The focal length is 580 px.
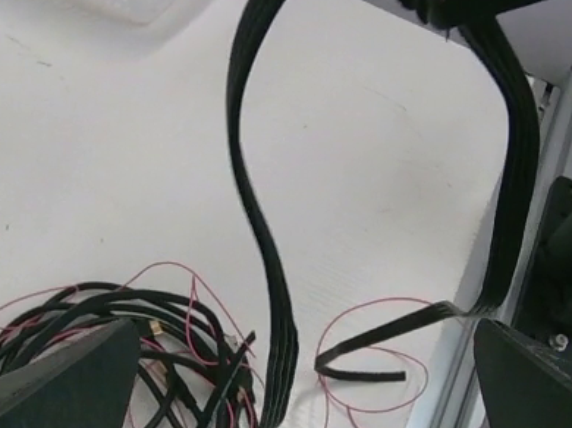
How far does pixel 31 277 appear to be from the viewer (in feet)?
1.334

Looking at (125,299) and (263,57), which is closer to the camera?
(125,299)

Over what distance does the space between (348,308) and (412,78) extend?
0.301 m

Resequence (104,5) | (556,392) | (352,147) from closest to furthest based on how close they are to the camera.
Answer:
1. (556,392)
2. (352,147)
3. (104,5)

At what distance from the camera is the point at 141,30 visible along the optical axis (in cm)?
59.3

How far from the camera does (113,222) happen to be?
44.6 cm

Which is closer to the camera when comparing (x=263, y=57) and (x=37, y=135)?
(x=37, y=135)

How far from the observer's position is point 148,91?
1.775 feet

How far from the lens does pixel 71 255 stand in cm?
42.2

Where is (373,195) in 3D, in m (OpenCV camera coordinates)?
(0.074, -0.015, 0.509)

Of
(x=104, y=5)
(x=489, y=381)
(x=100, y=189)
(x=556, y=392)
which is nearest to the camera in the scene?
(x=556, y=392)

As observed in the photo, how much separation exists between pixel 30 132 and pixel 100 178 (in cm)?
7.7

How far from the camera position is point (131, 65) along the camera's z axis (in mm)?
559

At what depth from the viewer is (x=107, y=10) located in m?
0.600

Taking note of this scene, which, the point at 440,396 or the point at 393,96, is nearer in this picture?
the point at 440,396

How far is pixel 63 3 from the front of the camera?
0.599 metres

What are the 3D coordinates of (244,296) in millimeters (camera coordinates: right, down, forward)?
(-35, 63, 424)

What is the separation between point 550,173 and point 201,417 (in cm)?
42.2

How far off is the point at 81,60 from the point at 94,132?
0.313 feet

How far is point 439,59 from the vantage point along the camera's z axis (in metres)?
0.650

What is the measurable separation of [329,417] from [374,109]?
1.057 feet

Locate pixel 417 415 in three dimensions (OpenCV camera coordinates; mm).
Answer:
(91, 144, 389)

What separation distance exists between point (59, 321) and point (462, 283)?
0.313 m
